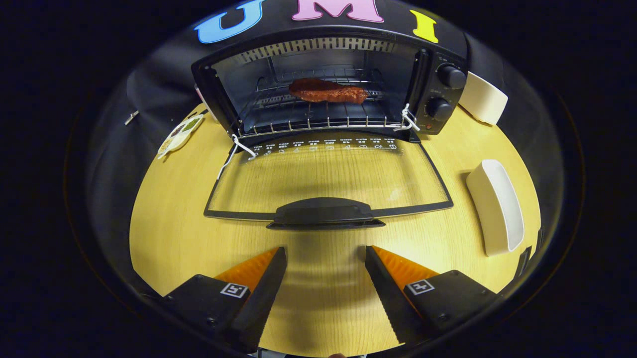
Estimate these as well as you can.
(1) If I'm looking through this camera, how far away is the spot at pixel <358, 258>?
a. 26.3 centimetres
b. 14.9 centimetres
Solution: b
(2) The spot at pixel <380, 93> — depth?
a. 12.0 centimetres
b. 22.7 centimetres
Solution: b
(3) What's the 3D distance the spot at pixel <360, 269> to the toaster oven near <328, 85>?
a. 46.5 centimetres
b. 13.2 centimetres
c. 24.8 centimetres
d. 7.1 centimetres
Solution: c
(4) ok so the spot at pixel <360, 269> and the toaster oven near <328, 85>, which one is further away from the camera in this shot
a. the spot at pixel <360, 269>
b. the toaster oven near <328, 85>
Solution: b
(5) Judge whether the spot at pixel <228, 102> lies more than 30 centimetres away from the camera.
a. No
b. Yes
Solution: a
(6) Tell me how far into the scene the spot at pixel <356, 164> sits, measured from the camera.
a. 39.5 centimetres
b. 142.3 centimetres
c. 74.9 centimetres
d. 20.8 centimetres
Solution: d
